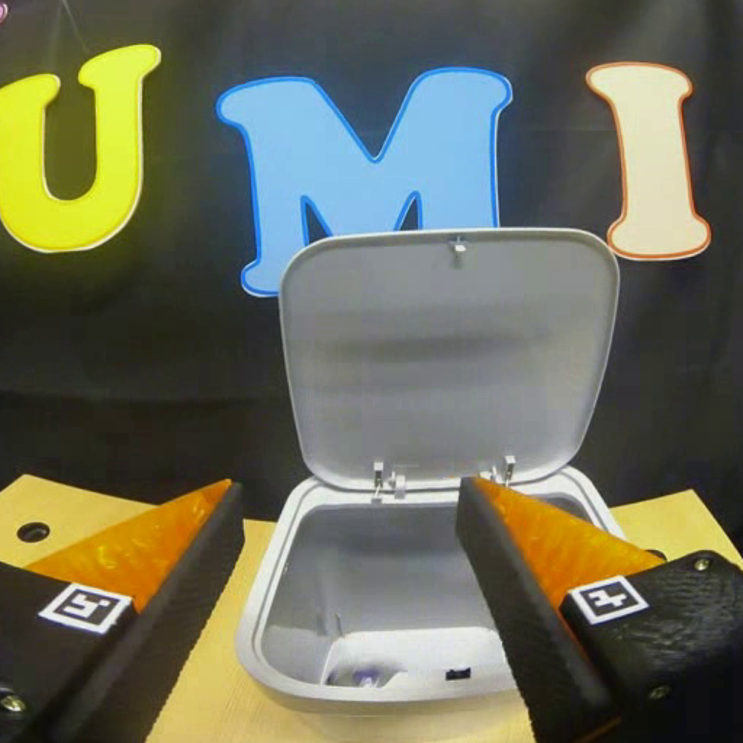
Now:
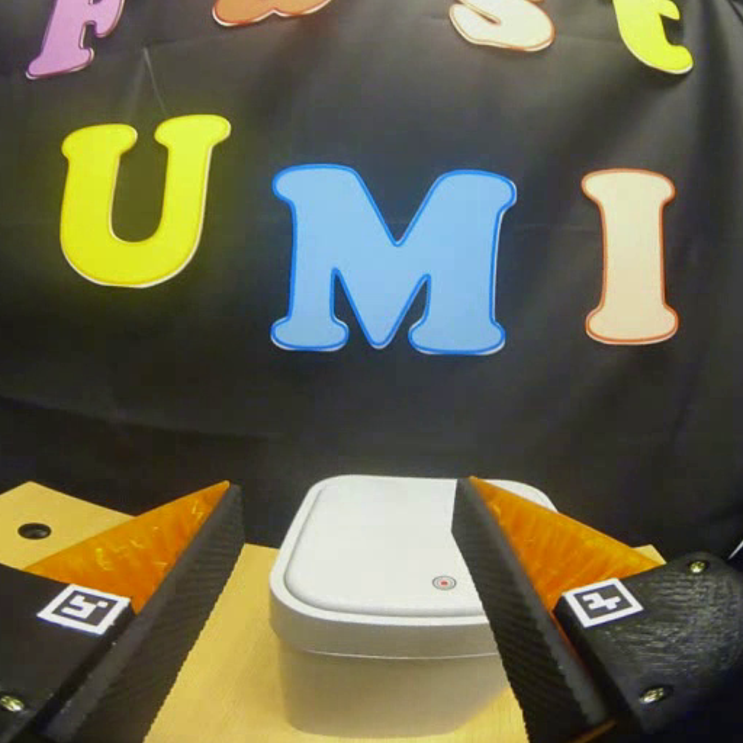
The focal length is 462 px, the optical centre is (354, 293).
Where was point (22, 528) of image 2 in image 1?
[22, 530]
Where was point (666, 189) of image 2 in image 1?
[682, 83]
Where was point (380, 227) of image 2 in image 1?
[352, 142]
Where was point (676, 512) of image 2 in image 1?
[717, 452]
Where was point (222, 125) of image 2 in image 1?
[151, 53]
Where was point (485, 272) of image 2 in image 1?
[485, 182]
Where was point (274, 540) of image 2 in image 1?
[272, 513]
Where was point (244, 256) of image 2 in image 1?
[197, 196]
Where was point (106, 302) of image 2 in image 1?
[57, 271]
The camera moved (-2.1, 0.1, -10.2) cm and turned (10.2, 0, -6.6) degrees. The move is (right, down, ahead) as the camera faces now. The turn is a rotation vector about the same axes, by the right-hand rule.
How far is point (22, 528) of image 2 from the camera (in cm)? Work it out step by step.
Match in image 1: (22, 530)
Lens distortion: too large to triangulate
Depth by eye ≈ 48.8 cm
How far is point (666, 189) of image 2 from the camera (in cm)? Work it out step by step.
Match in image 1: (682, 83)
Lens distortion: too large to triangulate
Depth by eye ≈ 59.9 cm
